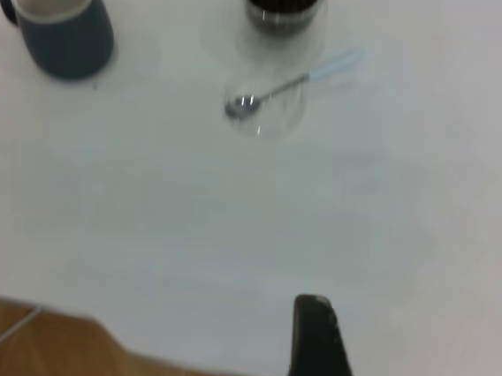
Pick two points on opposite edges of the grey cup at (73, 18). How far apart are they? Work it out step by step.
True size ≈ 9.0 cm
Endpoints: (24, 40), (104, 5)
Apparent size = sqrt((104 - 24)^2 + (40 - 5)^2) = 87 px
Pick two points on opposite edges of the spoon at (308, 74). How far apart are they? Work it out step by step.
True size ≈ 17.2 cm
Endpoints: (227, 114), (360, 49)
Apparent size = sqrt((360 - 227)^2 + (114 - 49)^2) = 148 px
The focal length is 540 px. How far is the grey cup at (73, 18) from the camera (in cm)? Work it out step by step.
Distance from the camera = focal length * true size / apparent size = 540 * 9.0 / 87 = 55.9 cm
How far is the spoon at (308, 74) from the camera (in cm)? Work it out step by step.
Distance from the camera = focal length * true size / apparent size = 540 * 17.2 / 148 = 62.8 cm
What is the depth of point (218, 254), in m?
0.498
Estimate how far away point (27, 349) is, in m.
1.380
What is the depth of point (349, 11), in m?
0.633
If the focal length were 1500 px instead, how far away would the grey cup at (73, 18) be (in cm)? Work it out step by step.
Distance from the camera = focal length * true size / apparent size = 1500 * 9.0 / 87 = 155.2 cm
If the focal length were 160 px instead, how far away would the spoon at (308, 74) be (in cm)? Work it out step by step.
Distance from the camera = focal length * true size / apparent size = 160 * 17.2 / 148 = 18.6 cm
